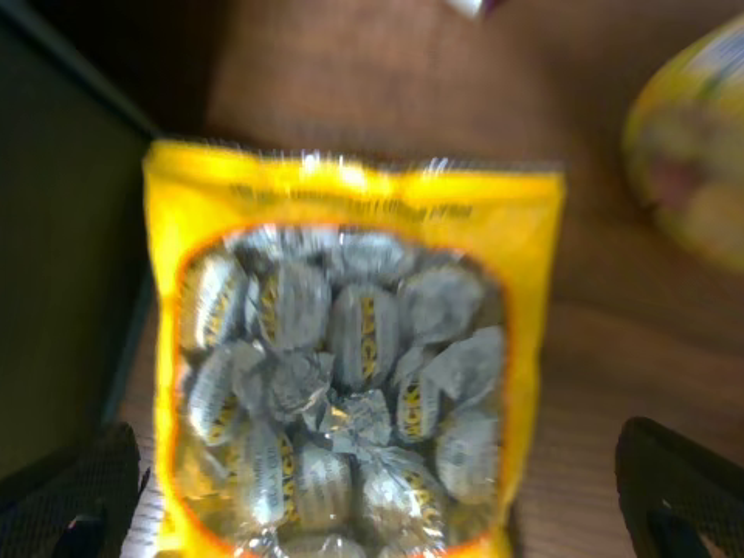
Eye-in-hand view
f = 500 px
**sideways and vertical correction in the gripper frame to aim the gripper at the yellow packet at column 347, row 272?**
Left by 5 millimetres and up by 25 millimetres.

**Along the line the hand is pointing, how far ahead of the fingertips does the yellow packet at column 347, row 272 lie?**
Roughly 31 millimetres.

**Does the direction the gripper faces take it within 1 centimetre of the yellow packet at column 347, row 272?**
Nope.

